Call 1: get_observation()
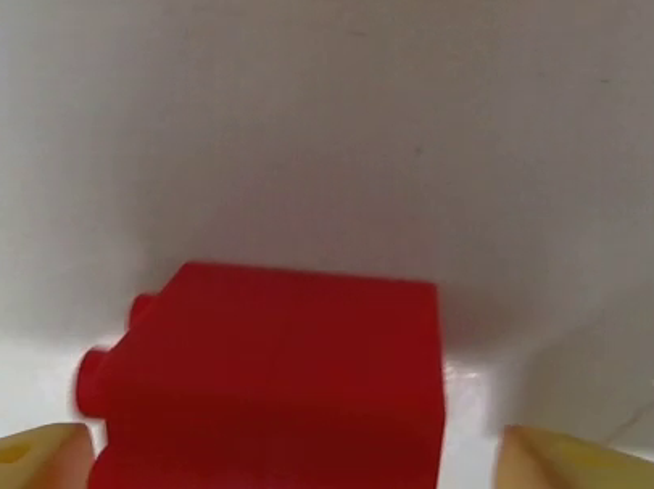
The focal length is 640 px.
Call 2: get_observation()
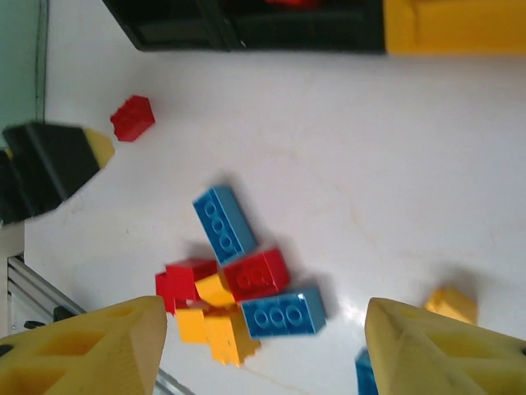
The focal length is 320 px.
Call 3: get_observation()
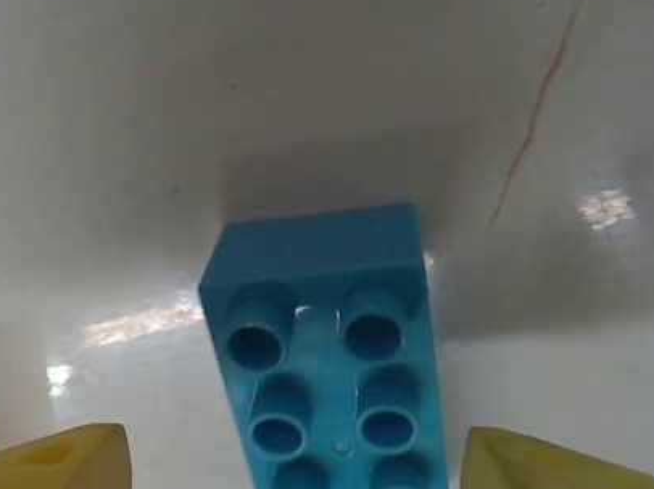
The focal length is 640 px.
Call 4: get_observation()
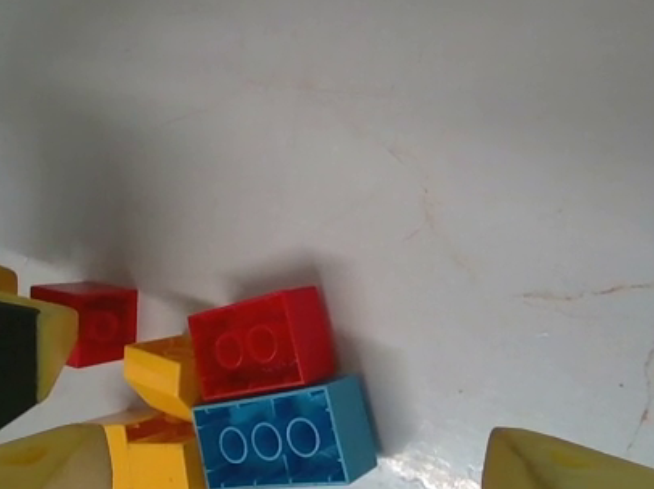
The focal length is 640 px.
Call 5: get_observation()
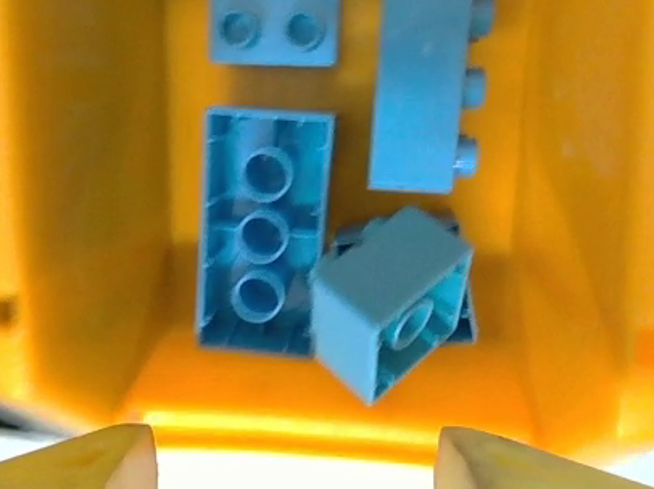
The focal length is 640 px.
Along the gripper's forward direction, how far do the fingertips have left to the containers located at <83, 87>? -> 6.1 cm.
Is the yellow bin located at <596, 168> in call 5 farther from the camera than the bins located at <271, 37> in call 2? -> No.
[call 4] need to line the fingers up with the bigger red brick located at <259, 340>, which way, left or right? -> Left.
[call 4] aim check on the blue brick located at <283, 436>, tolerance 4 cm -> No.
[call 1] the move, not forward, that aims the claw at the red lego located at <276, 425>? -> 0.2 cm to the left, then 2.3 cm up.
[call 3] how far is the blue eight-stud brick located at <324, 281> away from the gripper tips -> 2.9 cm.
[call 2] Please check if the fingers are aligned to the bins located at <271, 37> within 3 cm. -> No.
